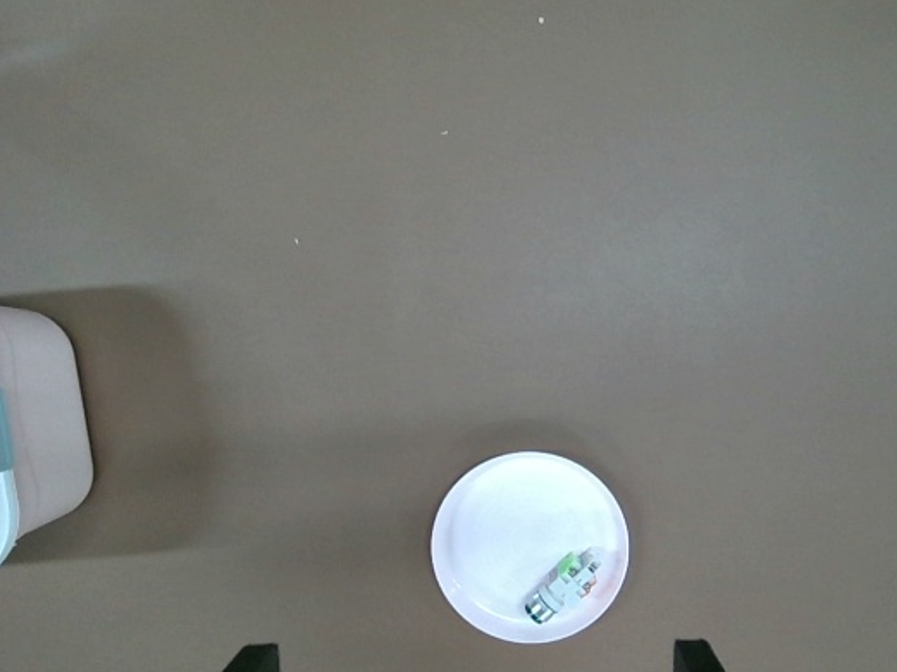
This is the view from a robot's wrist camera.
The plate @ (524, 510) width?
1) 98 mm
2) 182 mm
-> 2
